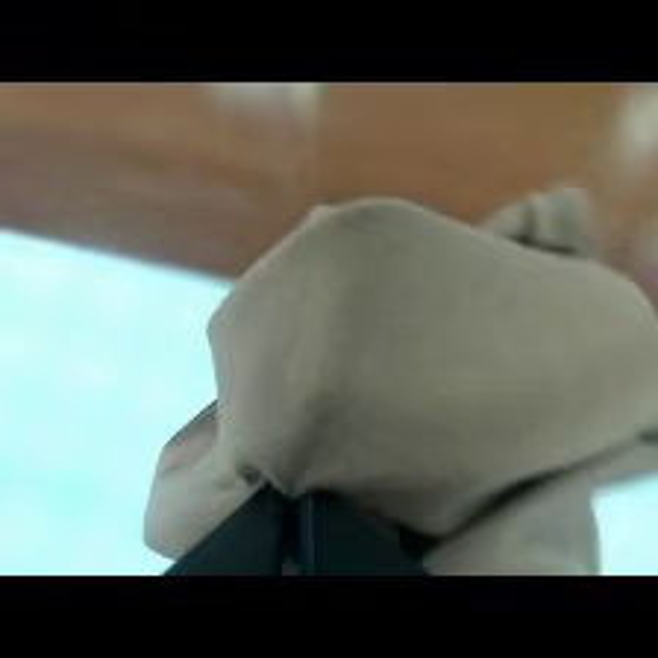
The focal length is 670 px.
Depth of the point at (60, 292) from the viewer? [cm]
63.6
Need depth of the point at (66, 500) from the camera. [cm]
57.9
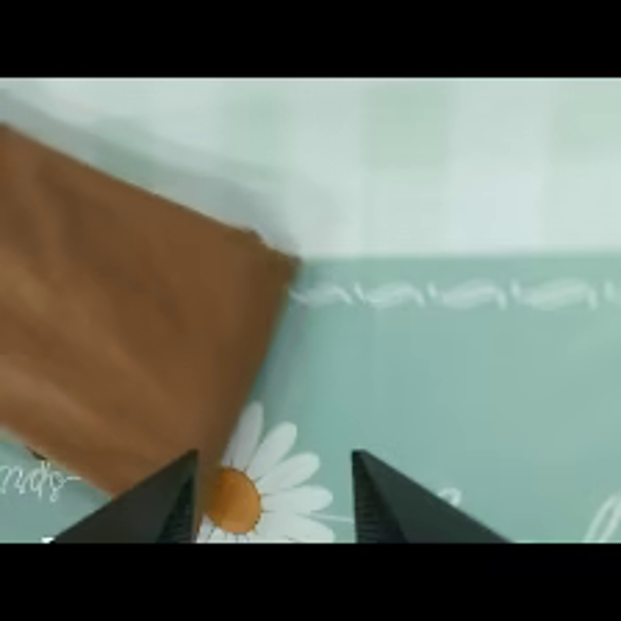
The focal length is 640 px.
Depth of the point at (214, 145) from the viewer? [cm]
32.1
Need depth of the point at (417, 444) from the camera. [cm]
29.5
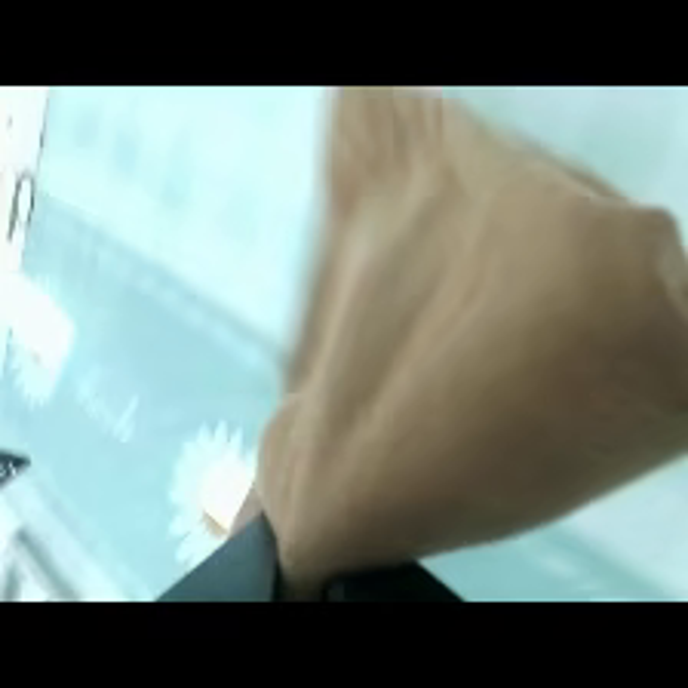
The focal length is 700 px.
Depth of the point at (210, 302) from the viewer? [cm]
51.4
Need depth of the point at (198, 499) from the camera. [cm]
53.9
